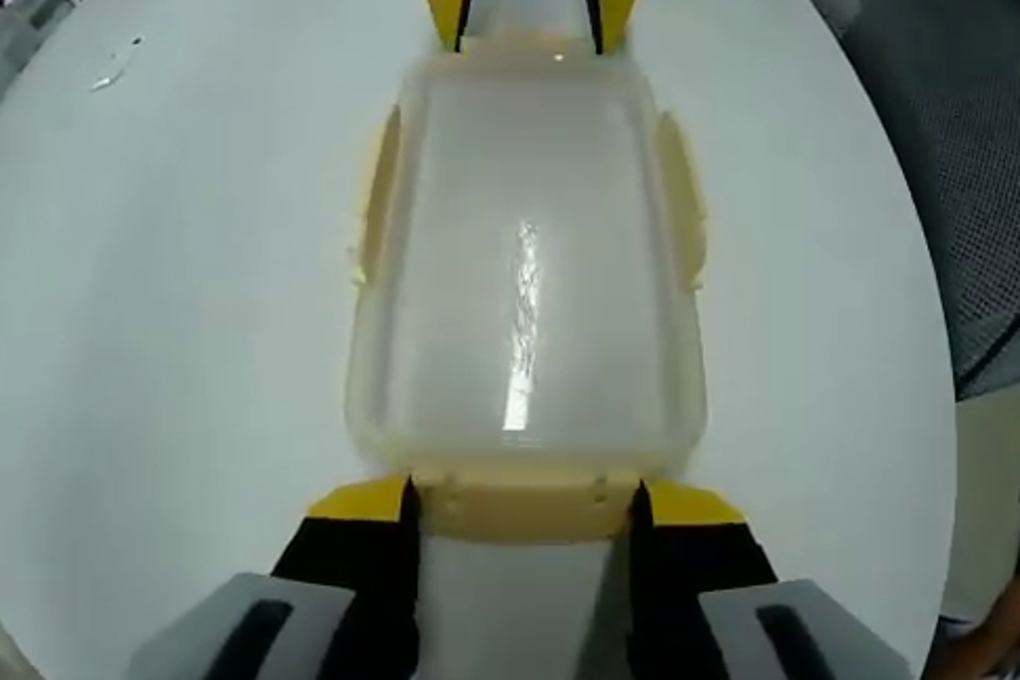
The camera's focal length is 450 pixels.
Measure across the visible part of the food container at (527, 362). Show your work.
True size ≈ 11.3 cm
Edges: (362, 289), (695, 289)
Apparent size = 695 − 362 = 333 px
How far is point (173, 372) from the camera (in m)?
0.131
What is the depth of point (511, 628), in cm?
10.2
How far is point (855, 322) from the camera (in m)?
0.143
